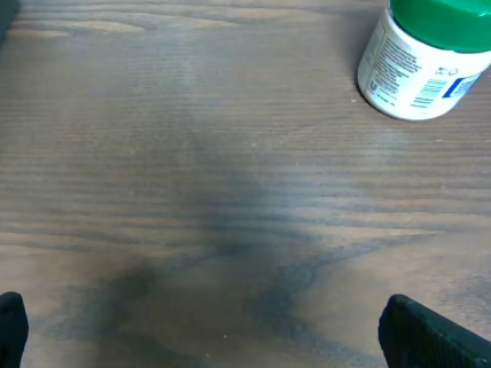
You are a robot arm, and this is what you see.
<question>Is the bottle leftward or rightward of the gripper?</question>
<answer>right</answer>
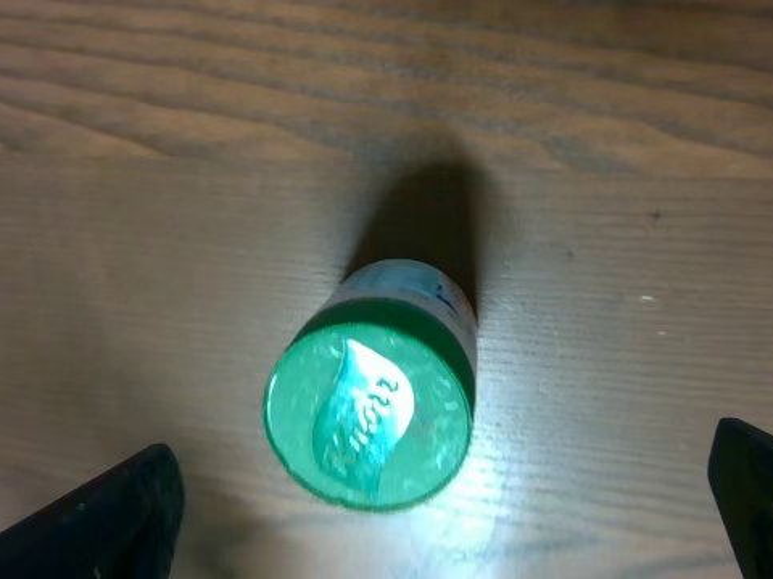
<question>Is the green-lidded white jar leftward or rightward of the gripper?</question>
<answer>left</answer>
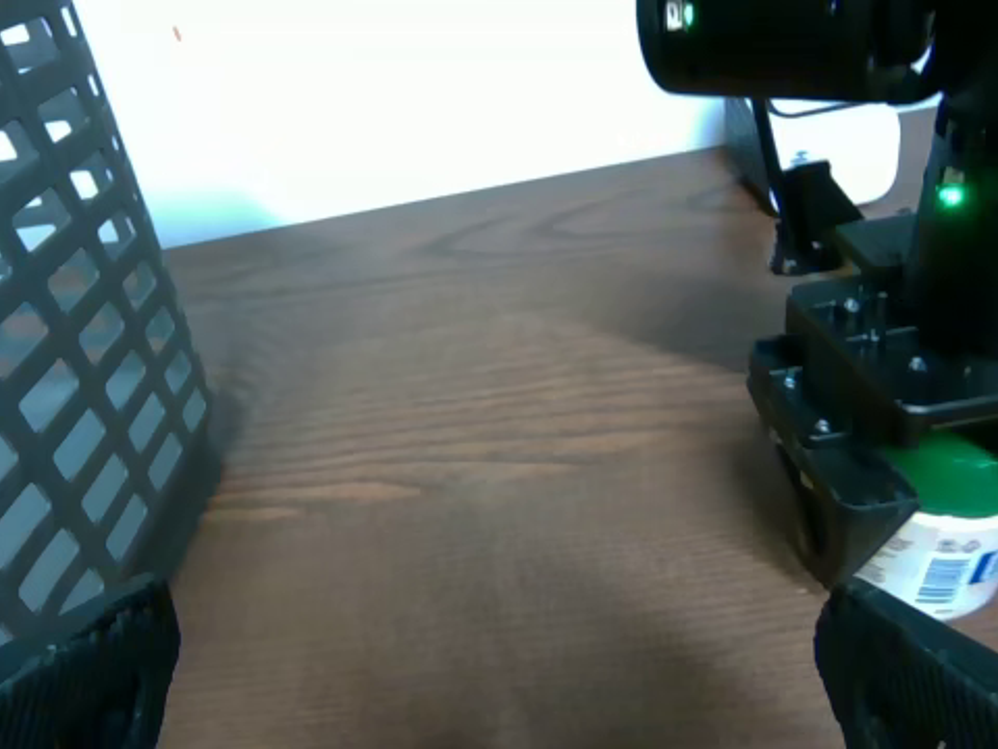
<question>Is the green-lidded white jar leftward or rightward of the gripper?</question>
<answer>right</answer>
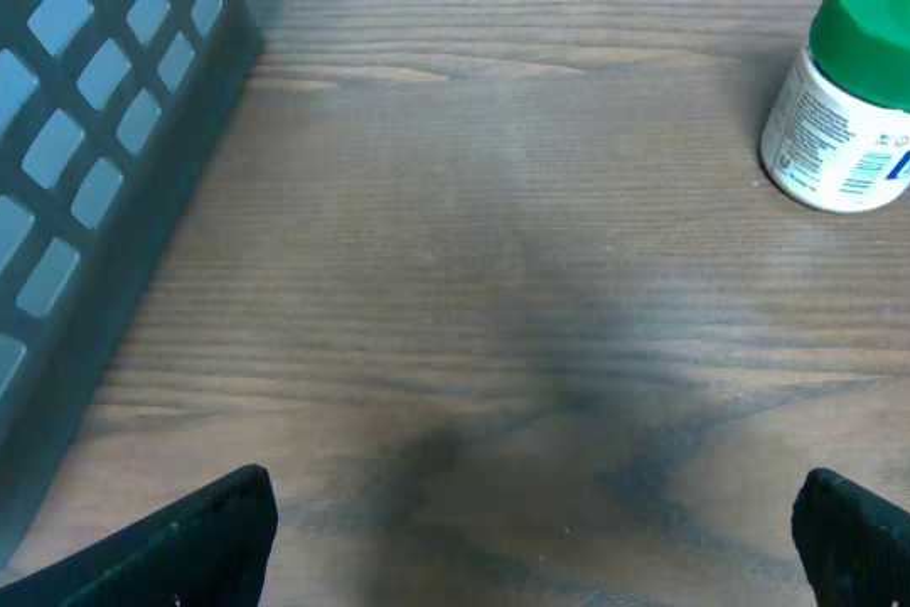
<question>Is the bottle at column 902, row 61 leftward or rightward of the gripper?</question>
<answer>right</answer>
